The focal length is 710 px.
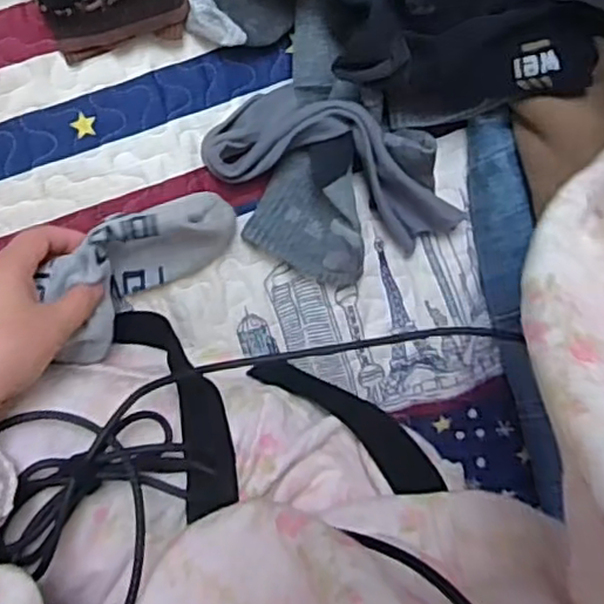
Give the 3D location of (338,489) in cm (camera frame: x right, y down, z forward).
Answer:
(1.8, 10.9, 46.2)

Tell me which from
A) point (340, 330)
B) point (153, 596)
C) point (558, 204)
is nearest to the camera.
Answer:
point (153, 596)

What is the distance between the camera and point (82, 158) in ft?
1.538

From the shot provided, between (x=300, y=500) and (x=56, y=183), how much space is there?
256mm

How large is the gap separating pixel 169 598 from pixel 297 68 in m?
0.328

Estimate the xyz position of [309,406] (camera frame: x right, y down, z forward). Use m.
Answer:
(0.002, 0.066, 0.499)

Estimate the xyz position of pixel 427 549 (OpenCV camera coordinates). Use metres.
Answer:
(0.065, 0.131, 0.436)

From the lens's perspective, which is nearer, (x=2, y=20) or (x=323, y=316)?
(x=2, y=20)

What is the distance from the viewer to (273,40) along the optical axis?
1.545 ft

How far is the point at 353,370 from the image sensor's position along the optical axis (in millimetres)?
563

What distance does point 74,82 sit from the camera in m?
0.454

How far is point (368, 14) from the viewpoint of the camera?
1.392 feet

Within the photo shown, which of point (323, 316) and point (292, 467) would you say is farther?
point (323, 316)

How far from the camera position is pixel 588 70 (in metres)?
0.458

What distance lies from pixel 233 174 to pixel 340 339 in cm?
15.1

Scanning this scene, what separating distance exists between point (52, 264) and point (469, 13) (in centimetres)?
30.2

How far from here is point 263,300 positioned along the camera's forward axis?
534 mm

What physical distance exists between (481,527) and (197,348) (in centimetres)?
21.8

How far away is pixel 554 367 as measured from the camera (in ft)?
1.017

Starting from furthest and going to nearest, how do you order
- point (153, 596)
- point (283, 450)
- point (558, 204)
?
point (283, 450) > point (558, 204) > point (153, 596)

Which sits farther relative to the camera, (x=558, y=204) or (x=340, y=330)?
(x=340, y=330)

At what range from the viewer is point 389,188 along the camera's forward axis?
493mm

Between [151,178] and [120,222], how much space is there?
0.063m
